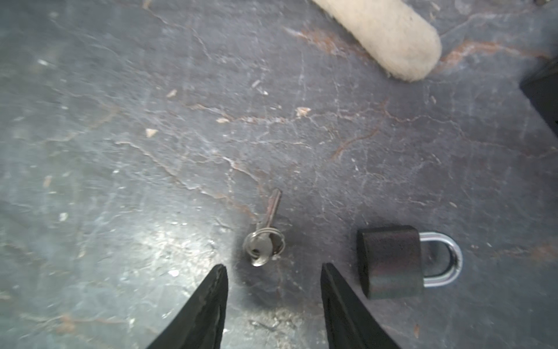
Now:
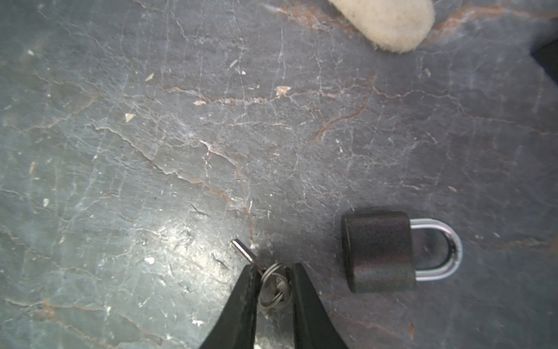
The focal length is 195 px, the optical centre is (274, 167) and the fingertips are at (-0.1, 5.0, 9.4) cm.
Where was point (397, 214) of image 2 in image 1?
[408, 229]
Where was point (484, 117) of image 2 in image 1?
[480, 142]
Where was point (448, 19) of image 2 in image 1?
[451, 52]
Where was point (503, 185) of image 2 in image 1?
[495, 201]
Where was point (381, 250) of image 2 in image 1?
[395, 261]
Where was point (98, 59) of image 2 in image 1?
[117, 73]
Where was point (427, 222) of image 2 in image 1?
[433, 235]
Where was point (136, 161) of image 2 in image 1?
[159, 176]
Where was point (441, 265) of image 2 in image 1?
[443, 272]
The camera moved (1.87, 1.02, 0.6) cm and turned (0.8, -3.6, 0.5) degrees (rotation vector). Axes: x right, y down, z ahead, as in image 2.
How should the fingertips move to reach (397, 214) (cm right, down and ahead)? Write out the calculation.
Match in image 1: (408, 229)
Lens distortion: small
With the camera's turn undone = (408, 229) rotated by (-0.8, 3.6, -0.5) degrees = (428, 234)
Shift in x = 428 − 397 = 31 px
Pixels from centre = 428 − 274 = 154 px
Depth = (focal length × move right − pixels from centre × move ahead) ÷ shift = (195 × 1.87 − 154 × 0.6) ÷ 31 = (364.65 − 92.4) ÷ 31 = 272.25 ÷ 31 = 8.8 cm
Right of the camera = (x − centre x) × depth ÷ focal length = (397 − 274) × 8.8 ÷ 195 = 5.6 cm
Down from the camera = (y − centre y) × depth ÷ focal length = (214 − 167) × 8.8 ÷ 195 = 2.1 cm
From the fingertips = (right, down, depth) − fingertips = (5.6, 2.1, 8.8) − (-0.1, 5.0, 9.4) = (5.7, -2.9, -0.6) cm
If I closed now, would that point be between the fingertips? no
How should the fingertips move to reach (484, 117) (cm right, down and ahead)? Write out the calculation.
Match in image 1: (480, 142)
Lens distortion: small
With the camera's turn undone = (480, 142) rotated by (-0.8, 3.6, -0.5) degrees = (507, 141)
Shift in y = 141 − 117 = 24 px
Pixels from centre = 141 − 167 = -26 px
Depth = (focal length × move down − pixels from centre × move ahead) ÷ shift = (195 × 1.02 − (-26) × 0.6) ÷ 24 = (198.9 − (-15.6)) ÷ 24 = 214.5 ÷ 24 = 8.9 cm
Right of the camera ≈ 9.6 cm
Down from the camera ≈ -2.1 cm
From the fingertips = (right, down, depth) − fingertips = (9.6, -2.1, 8.9) − (-0.1, 5.0, 9.4) = (9.7, -7.1, -0.5) cm
If I closed now, would that point be between the fingertips? no
